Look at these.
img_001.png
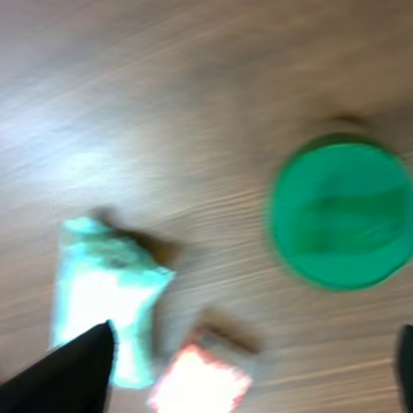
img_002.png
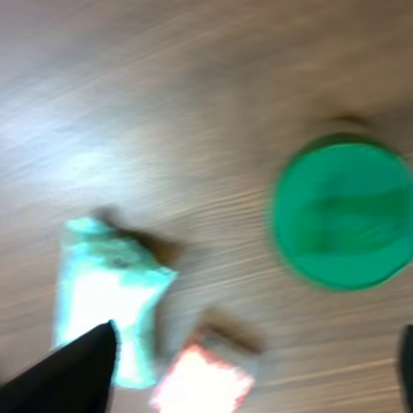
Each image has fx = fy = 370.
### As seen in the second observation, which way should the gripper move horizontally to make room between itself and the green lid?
Left.

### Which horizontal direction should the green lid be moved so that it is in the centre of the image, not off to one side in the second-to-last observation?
Left.

